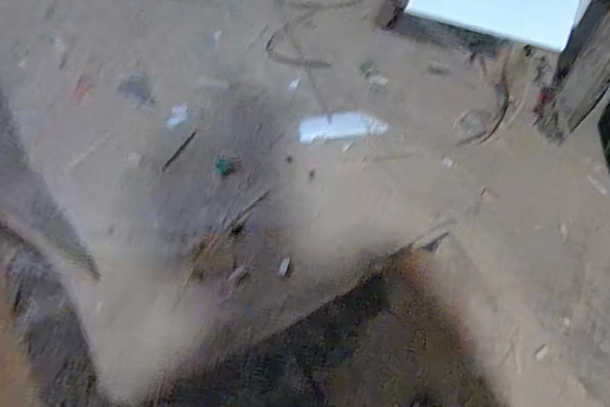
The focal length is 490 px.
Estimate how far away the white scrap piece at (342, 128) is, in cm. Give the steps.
Edges: (297, 132), (388, 126)
Physical size: about 35.1 cm
Size in the image = sqrt((388 - 297)^2 + (132 - 126)^2) = 91 px
Distance from the camera = focal length * physical size / size in the image = 490 * 35.1 / 91 = 189.0 cm
